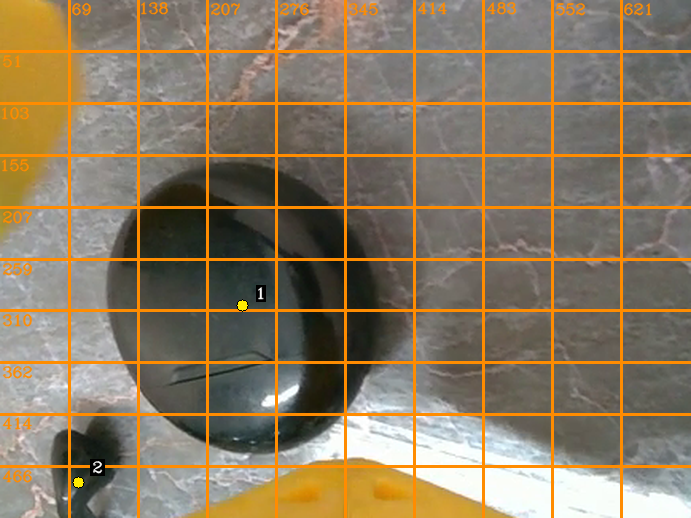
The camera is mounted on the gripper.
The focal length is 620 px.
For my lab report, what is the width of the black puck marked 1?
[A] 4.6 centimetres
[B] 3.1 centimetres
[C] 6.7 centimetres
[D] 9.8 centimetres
A
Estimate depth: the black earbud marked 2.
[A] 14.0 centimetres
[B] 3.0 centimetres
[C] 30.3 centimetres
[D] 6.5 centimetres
A
